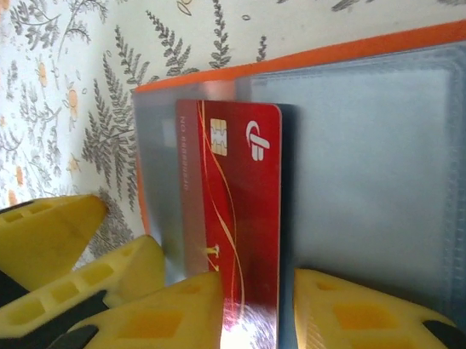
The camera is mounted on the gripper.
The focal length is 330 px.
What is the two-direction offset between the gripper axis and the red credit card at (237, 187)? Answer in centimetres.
left: 0.7; up: 2.1

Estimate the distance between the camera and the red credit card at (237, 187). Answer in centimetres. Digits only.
10.3

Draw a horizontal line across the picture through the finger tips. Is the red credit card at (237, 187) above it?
yes

